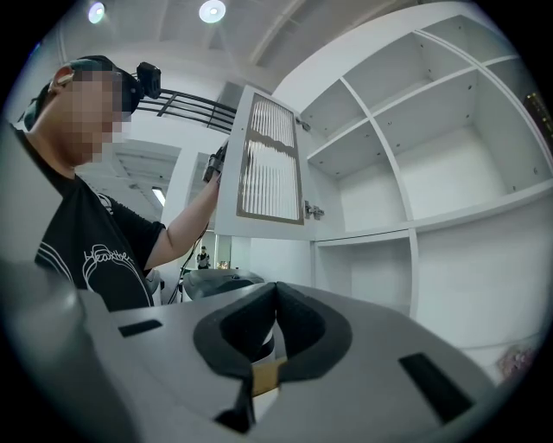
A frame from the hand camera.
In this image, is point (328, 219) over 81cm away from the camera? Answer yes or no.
No.
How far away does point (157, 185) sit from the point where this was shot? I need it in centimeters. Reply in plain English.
The depth at point (157, 185) is 223.1cm.
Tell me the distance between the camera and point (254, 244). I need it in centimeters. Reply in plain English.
As far as I can tell, point (254, 244) is 137.4cm from the camera.
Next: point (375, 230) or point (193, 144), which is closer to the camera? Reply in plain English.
Of point (375, 230) and point (193, 144), the shallower in depth is point (375, 230).
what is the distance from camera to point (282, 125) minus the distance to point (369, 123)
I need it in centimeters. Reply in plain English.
The extra depth of point (282, 125) over point (369, 123) is 18.2cm.
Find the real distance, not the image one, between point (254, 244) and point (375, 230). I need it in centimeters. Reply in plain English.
The real-world distance between point (254, 244) and point (375, 230) is approximately 123.4cm.
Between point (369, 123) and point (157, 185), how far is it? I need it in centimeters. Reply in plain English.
The vector from point (157, 185) to point (369, 123) has a length of 348.6cm.
